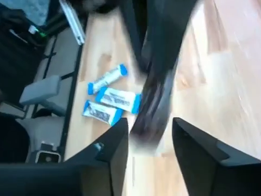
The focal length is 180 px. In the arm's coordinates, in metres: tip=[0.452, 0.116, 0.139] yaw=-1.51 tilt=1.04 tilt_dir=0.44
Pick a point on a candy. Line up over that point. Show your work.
Candy: at (152, 103)
Spot straight below the gripper: (208, 165)
Offset right in the image ≈ 0.000 m
Offset up in the image ≈ 0.015 m
Image right, in the arm's axes = (cos(yaw), sin(yaw)) = (cos(-1.51), sin(-1.51)) = (0.061, -0.998)
Image up, in the arm's axes = (-sin(yaw), cos(yaw)) = (0.998, 0.061)
Move = offset right * image right + offset up * image up = 0.000 * (0.061, -0.998) + 0.015 * (0.998, 0.061) = (0.015, 0.001) m
Target = tip + move = (0.452, 0.116) + (0.015, 0.001) = (0.467, 0.117) m
Distance to move = sqrt(0.015^2 + 0.001^2) = 0.015 m
Already lined up (within 0.02 m)? 0.015 < 0.02, so yes
